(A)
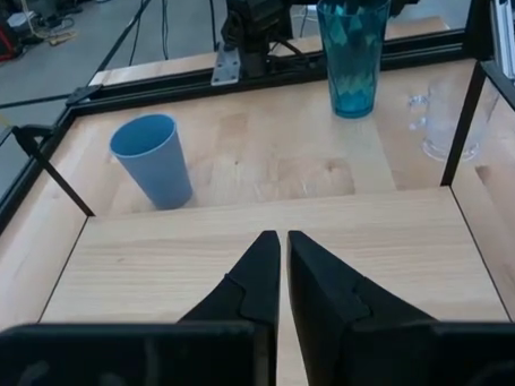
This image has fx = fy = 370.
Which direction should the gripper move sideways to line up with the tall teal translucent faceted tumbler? Right
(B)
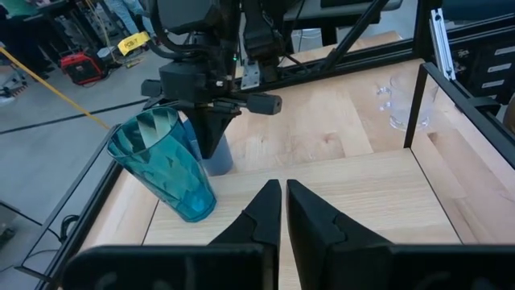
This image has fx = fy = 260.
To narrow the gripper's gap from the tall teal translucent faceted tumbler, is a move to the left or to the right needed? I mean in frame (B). Left
